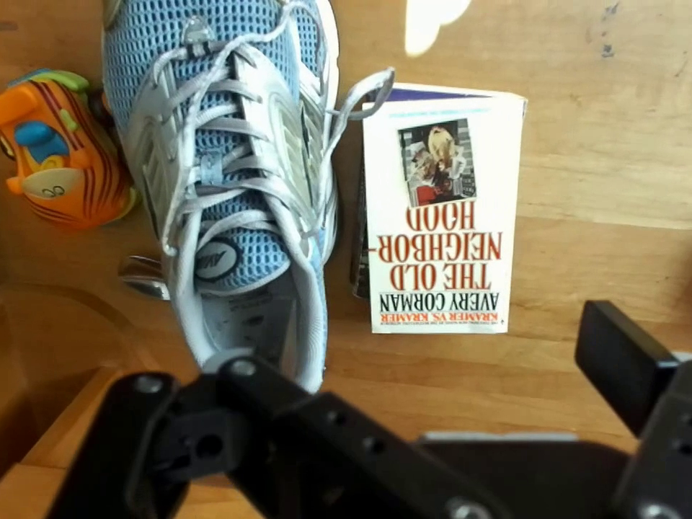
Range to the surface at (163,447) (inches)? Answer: The depth is 3.7 in.
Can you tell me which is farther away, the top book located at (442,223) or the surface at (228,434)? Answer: The more distant is the top book located at (442,223).
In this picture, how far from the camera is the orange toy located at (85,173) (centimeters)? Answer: The orange toy located at (85,173) sits about 38.3 cm away.
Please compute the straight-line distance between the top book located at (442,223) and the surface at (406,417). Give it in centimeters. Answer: It's about 22.5 cm.
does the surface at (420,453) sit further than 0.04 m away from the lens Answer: Yes
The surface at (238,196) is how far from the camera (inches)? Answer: It's 9.3 in away.
